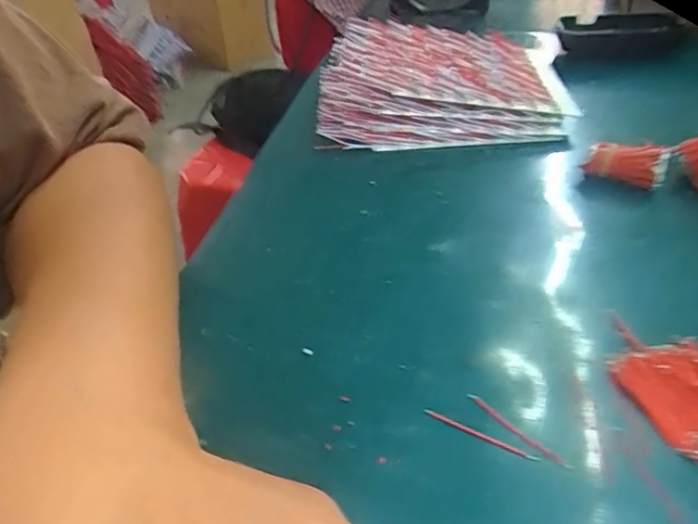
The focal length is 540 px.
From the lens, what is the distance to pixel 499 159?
40.0 cm

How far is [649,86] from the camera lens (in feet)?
1.73

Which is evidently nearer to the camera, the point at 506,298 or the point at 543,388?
the point at 543,388

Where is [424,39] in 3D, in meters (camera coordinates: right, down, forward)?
(0.065, -0.192, 0.462)

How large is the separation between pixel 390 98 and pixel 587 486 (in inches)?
11.38

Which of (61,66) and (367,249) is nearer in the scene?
(61,66)

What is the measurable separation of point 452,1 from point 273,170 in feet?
1.40

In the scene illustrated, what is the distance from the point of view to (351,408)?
233mm

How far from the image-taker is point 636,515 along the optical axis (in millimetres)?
192

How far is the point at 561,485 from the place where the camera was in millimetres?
201

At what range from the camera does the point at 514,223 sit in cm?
32.5

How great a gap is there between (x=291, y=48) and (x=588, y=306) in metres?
1.05

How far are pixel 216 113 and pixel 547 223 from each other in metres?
0.76

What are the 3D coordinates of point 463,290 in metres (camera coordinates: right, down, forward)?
(0.061, 0.015, 0.283)

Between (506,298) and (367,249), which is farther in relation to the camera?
(367,249)

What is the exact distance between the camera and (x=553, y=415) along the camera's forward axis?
8.85 inches

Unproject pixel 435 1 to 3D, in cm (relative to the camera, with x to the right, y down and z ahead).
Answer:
(11.0, -33.3, 68.6)

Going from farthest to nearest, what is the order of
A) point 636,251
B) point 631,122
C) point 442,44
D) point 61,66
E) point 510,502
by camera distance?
point 631,122 → point 442,44 → point 636,251 → point 61,66 → point 510,502

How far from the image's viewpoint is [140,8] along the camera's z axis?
2332mm

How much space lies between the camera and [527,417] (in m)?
0.22

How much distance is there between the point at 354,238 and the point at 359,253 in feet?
0.05

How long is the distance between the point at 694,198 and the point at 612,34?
212 mm

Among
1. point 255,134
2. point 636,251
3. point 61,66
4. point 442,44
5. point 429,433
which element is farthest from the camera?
point 255,134
